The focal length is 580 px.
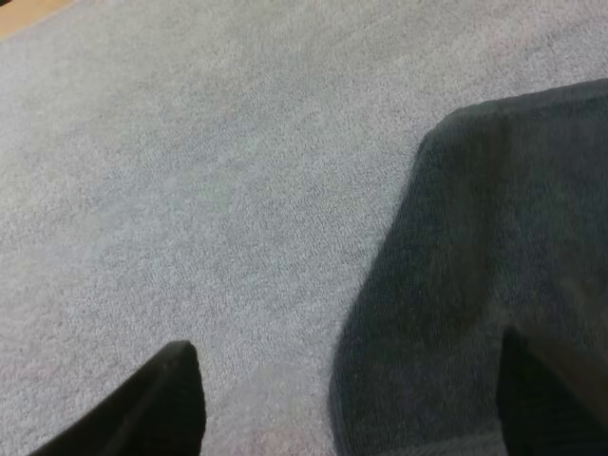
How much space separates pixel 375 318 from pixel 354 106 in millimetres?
177

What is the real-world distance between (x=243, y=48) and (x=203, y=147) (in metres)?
0.104

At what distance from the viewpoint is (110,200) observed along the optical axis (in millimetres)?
444

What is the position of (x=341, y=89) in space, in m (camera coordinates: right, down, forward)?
(0.020, -0.117, 0.461)

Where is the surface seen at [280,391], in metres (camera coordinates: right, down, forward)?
(-0.022, 0.095, 0.356)

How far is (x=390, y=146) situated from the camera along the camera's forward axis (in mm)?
429

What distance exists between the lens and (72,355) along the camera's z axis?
1.274 ft

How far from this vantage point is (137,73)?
50.3cm

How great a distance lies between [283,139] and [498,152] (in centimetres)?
15.9

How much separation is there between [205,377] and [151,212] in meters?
0.137

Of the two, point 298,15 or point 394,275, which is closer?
point 394,275

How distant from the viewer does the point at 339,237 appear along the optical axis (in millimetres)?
400

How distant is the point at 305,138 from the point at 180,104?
0.374ft

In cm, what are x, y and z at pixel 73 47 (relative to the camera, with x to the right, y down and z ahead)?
(-22.0, -17.1, 52.8)

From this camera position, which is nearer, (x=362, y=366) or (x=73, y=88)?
(x=362, y=366)

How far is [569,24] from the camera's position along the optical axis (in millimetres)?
457

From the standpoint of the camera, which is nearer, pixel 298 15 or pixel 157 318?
pixel 157 318

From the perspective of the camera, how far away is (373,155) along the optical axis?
428 mm

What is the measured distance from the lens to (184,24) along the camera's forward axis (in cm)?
52.2

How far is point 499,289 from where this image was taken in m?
0.318

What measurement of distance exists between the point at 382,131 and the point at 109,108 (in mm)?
230
